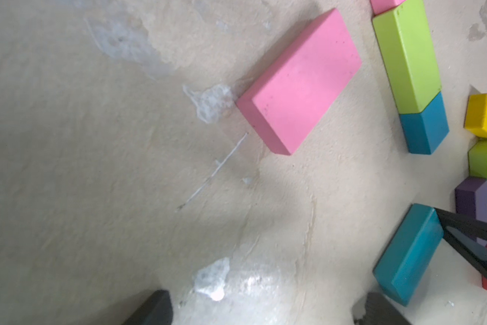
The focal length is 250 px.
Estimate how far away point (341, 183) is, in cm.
13.8
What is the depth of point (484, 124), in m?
0.20
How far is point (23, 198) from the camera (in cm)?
7.1
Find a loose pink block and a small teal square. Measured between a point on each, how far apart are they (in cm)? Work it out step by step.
Loose pink block: at (299, 80), depth ≈ 9.9 cm
Small teal square: at (424, 123), depth ≈ 15.3 cm
Offset in the image plane ≈ 8.3 cm
Depth offset = 15.3 - 9.9 = 5.4 cm
Total distance = √(offset in the image plane² + depth offset²) = √(8.3² + 5.4²) = 9.9 cm
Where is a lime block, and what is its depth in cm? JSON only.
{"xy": [407, 54], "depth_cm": 13.8}
